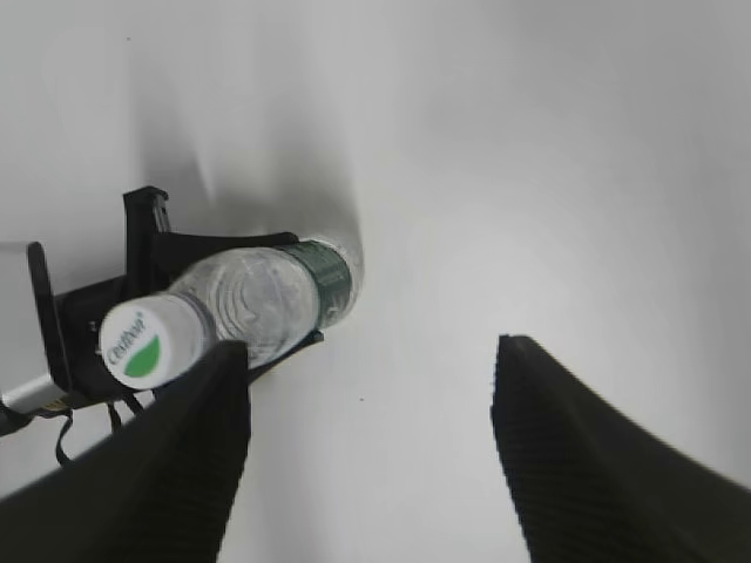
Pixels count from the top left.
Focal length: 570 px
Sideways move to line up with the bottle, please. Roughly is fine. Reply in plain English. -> I need to move sideways to line up with the bottle, and the move is 5 cm to the left.
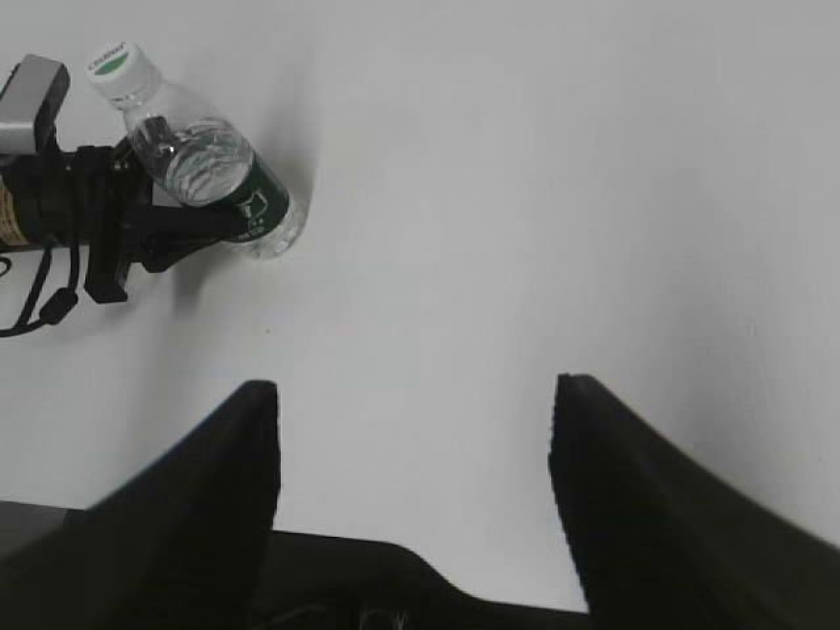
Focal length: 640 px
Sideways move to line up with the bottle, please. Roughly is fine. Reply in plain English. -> I need to move sideways to line up with the bottle, and the move is 13 cm to the left.
